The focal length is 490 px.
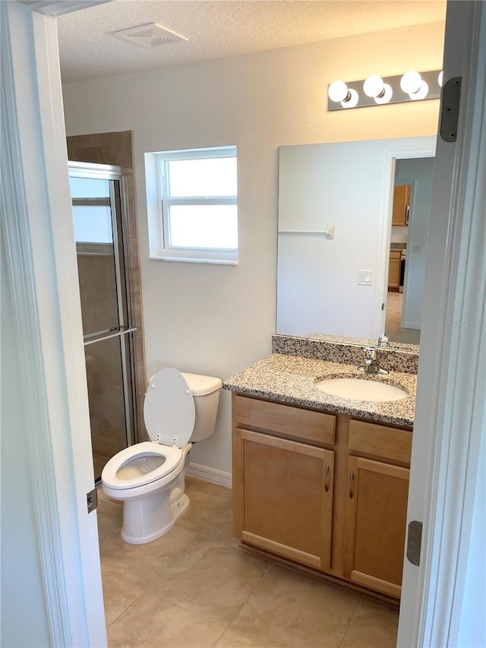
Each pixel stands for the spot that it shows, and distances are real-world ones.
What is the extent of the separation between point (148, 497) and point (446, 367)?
2050mm

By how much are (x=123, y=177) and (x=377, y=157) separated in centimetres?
153

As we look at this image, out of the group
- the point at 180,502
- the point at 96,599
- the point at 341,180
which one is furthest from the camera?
the point at 180,502

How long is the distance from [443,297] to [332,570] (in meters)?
1.81

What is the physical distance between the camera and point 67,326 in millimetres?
1133

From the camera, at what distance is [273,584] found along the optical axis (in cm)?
227

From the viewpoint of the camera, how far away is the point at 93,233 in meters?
2.91

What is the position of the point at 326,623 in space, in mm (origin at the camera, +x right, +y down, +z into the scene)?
(353, 1258, 2041)

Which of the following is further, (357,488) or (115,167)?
(115,167)

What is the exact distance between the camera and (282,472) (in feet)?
7.17

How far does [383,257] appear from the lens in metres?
2.30

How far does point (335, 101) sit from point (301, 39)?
1.03 ft

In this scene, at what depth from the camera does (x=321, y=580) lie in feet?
7.48

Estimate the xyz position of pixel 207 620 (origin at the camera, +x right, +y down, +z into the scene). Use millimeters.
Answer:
(-150, 1262, 2068)

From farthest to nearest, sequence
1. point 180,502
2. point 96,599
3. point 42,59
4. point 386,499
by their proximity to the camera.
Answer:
point 180,502
point 386,499
point 96,599
point 42,59

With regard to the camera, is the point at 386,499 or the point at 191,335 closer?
the point at 386,499

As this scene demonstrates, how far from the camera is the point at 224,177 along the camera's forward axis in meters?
2.81

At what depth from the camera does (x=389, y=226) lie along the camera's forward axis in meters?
2.26

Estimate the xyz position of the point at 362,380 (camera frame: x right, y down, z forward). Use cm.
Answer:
(57, 27, 231)

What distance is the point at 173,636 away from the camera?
1.99 meters

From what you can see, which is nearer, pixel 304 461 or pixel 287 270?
pixel 304 461

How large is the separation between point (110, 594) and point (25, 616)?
1.01 metres

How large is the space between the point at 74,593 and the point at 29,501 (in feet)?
0.88
